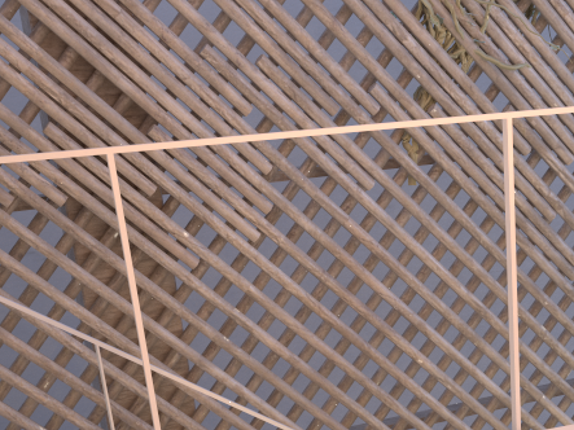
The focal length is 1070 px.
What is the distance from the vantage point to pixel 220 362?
454 cm

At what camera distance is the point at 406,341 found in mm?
3177

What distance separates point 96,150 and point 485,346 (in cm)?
202

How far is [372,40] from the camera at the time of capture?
4.58 metres

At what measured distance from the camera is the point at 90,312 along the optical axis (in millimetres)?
2859

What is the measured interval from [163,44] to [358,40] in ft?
1.74

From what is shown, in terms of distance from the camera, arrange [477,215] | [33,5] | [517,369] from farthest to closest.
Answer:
[477,215], [33,5], [517,369]

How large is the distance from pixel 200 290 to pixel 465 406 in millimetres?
957

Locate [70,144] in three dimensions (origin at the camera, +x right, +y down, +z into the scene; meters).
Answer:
(-0.51, -0.14, 2.82)

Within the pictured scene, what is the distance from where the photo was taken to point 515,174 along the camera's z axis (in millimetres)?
3249

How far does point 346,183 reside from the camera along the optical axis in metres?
3.07

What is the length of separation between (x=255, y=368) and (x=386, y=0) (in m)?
1.03

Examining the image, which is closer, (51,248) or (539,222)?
(51,248)

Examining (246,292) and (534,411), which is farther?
(534,411)

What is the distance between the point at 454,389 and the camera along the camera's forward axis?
3244 mm

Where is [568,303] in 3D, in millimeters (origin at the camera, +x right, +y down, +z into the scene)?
(900, 270, 3431)

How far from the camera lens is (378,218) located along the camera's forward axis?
10.2 ft

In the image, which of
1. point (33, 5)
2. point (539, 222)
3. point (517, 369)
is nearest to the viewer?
point (517, 369)

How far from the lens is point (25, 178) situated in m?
2.79

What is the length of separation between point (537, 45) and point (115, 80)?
47.3 inches

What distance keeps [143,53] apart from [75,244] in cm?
50

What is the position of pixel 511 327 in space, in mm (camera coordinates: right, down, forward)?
(347, 167, 1663)

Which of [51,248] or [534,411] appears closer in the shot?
[51,248]
